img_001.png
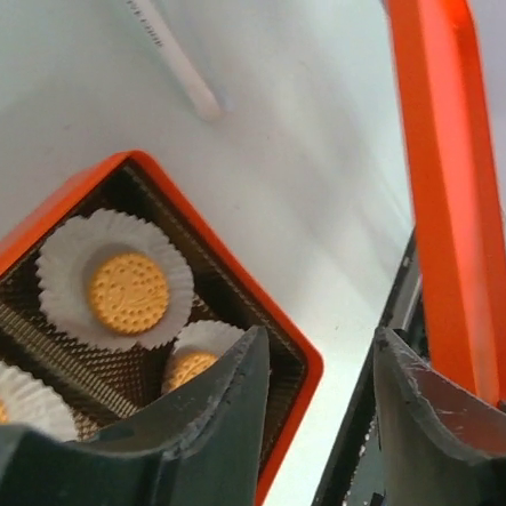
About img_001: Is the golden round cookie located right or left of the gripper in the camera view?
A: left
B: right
A: left
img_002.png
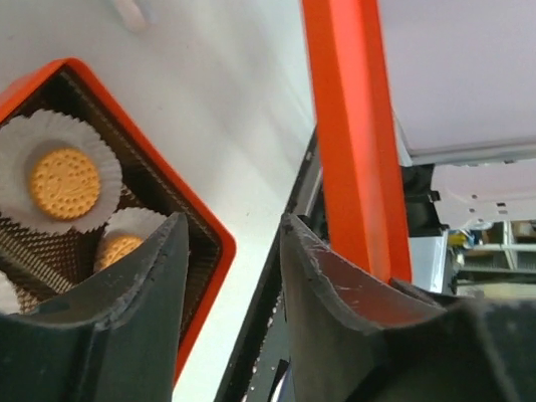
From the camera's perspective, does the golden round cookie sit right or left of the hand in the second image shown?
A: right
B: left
B: left
